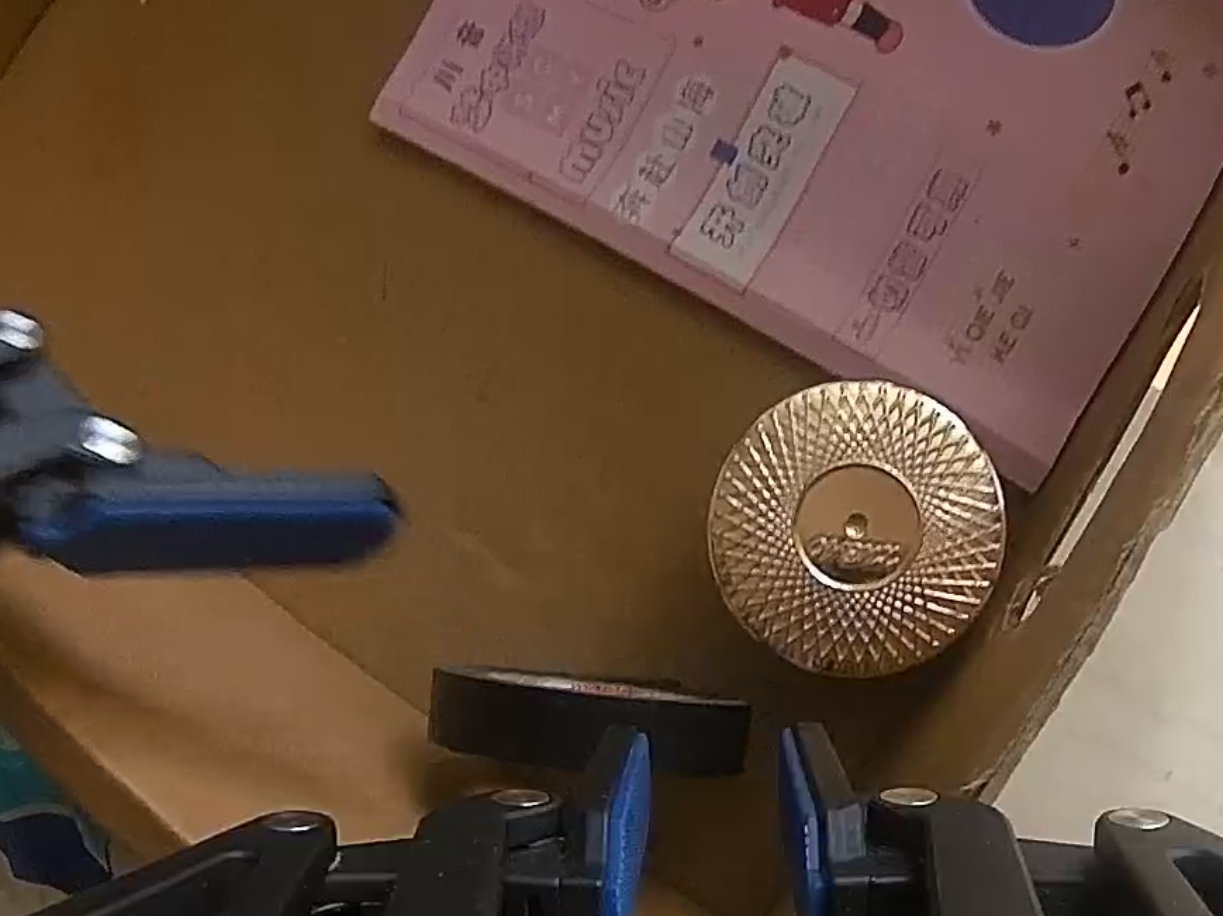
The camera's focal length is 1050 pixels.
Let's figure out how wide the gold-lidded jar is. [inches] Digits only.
2.3
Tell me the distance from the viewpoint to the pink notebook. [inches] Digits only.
9.3
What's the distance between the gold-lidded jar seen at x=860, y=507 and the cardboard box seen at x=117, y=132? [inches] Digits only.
10.4
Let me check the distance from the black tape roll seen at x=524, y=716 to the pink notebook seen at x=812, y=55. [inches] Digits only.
6.5
